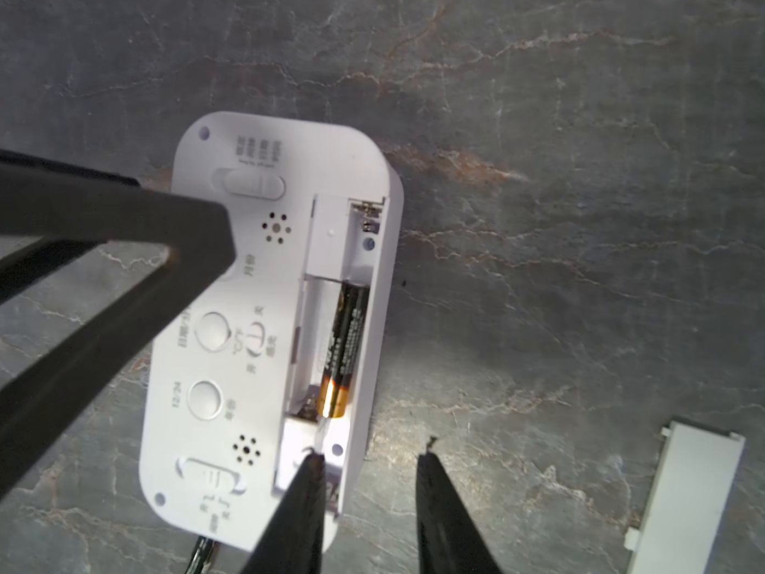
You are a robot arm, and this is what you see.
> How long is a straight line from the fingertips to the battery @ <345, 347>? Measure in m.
Roughly 0.036 m.
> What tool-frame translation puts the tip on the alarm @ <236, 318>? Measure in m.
0.044 m to the left / 0.019 m up / 0.040 m forward.
